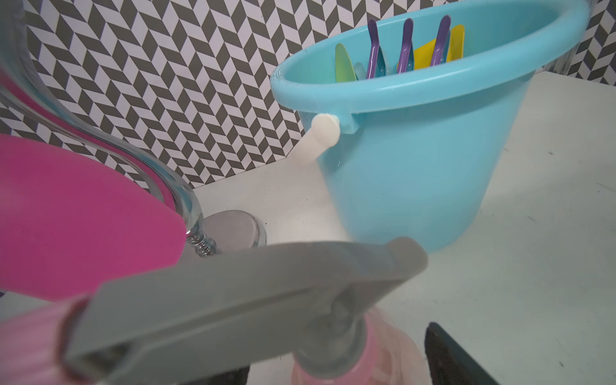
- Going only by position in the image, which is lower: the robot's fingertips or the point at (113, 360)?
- The point at (113, 360) is lower in the image.
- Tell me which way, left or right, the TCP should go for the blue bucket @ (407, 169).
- My answer: right.
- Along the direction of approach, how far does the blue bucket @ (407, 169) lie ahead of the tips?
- About 0.078 metres along the axis.
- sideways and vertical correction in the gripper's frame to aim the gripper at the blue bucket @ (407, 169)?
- It's 0.059 metres right and 0.040 metres up in the gripper's frame.
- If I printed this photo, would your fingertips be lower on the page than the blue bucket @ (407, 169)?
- Yes.
